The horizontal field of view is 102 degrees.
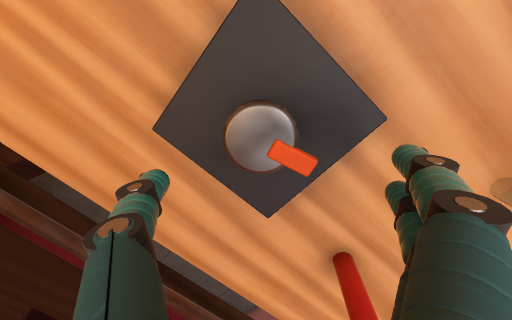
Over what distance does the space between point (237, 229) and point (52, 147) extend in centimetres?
23.5

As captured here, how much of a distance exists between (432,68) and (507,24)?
5.4cm

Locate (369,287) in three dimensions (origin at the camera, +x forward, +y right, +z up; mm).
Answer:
(290, 158, -178)

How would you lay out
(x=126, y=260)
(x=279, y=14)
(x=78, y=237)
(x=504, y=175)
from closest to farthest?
(x=126, y=260) < (x=279, y=14) < (x=504, y=175) < (x=78, y=237)

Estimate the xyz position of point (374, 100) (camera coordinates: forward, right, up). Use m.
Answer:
(0.191, 0.109, 0.055)

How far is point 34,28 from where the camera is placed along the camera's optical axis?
18.9 cm

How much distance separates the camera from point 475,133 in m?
0.196

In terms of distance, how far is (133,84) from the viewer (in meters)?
0.202

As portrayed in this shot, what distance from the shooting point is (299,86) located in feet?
0.520

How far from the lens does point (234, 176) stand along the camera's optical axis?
0.195m

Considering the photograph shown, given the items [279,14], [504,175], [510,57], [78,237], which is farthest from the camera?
[78,237]

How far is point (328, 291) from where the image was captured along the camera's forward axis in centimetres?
30.0

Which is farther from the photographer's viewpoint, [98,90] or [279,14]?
[98,90]

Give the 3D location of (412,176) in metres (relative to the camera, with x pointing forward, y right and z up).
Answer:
(0.089, 0.067, -0.007)

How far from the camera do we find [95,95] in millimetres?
210

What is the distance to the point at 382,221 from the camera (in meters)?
0.244

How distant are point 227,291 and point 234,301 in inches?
4.41

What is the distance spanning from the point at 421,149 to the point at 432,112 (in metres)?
0.124

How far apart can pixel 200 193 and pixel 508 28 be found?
1.020 ft

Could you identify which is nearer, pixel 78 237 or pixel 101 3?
pixel 101 3

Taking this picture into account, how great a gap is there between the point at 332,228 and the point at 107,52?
0.986 feet

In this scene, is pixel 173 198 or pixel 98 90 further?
pixel 173 198

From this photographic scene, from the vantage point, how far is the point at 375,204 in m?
0.236
